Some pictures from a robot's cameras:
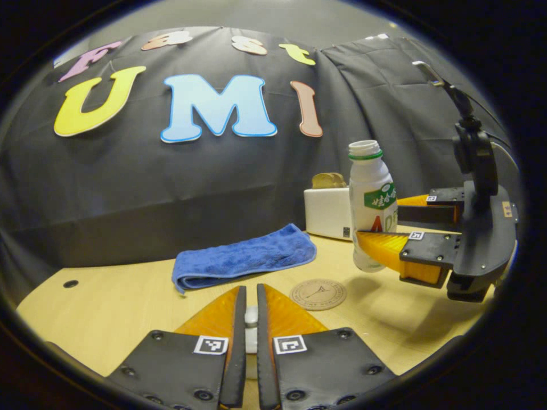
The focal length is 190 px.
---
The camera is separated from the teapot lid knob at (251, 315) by 8.9 centimeters.
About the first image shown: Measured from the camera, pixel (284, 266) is 39.7 centimeters away.
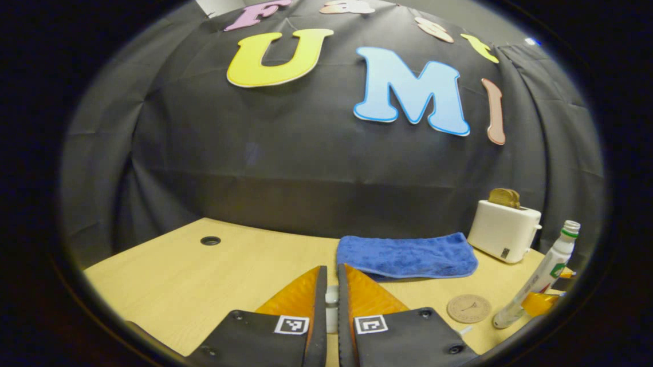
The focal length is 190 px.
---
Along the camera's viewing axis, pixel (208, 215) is 58.4 centimeters out.
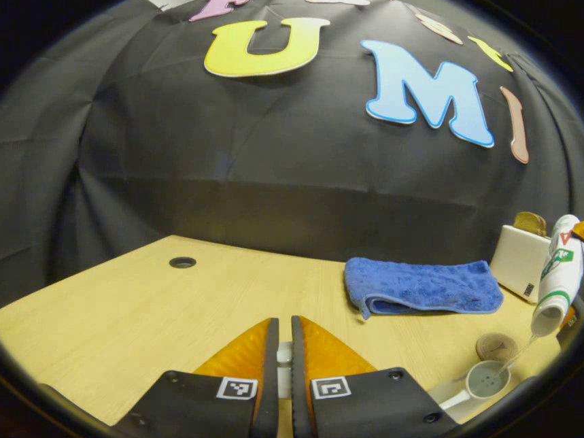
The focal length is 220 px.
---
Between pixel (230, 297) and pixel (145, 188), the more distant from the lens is pixel (145, 188).
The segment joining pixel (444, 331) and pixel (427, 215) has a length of 33.6 centimeters.
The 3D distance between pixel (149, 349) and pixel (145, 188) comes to 57.3 centimeters.
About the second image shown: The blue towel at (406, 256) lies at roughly 36.7 centimeters from the camera.
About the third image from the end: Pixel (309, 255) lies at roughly 41.9 centimeters from the camera.
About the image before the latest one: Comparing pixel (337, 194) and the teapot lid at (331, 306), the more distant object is pixel (337, 194).
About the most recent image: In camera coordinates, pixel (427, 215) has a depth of 47.7 centimeters.
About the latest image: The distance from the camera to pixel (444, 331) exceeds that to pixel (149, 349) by 7.1 centimeters.
